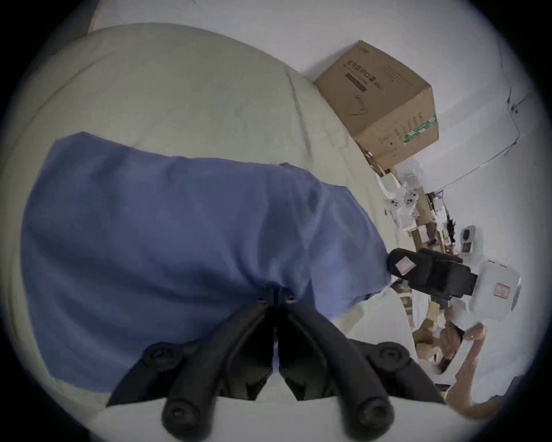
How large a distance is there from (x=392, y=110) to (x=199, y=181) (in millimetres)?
815

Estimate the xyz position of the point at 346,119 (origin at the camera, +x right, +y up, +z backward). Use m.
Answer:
(0.354, 0.513, -0.675)

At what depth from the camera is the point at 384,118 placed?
529mm

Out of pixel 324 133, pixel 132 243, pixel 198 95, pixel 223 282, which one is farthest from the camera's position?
pixel 324 133

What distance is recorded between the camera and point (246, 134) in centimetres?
19.9

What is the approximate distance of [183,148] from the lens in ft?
0.450

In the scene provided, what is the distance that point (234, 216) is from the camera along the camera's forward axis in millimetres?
115

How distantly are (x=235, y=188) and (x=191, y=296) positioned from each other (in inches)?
3.33

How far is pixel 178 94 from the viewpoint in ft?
0.500

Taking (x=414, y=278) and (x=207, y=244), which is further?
(x=414, y=278)

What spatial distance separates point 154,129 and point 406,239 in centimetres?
92.3

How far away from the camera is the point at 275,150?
0.220 m

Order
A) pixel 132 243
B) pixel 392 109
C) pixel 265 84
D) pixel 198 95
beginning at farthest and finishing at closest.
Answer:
pixel 392 109 → pixel 265 84 → pixel 198 95 → pixel 132 243

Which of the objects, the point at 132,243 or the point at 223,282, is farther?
the point at 223,282

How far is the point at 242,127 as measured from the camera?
0.651 feet

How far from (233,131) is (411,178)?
1390 millimetres

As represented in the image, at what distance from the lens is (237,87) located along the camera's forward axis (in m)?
0.238

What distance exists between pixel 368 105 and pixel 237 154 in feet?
2.591

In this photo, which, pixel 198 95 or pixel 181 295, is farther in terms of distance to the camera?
pixel 198 95

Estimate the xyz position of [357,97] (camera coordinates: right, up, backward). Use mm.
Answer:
(414, 633, -611)

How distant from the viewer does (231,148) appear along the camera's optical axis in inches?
6.79

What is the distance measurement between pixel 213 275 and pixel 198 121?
17.5 centimetres

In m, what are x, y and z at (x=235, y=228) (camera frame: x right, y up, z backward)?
(-0.029, -0.005, -0.114)
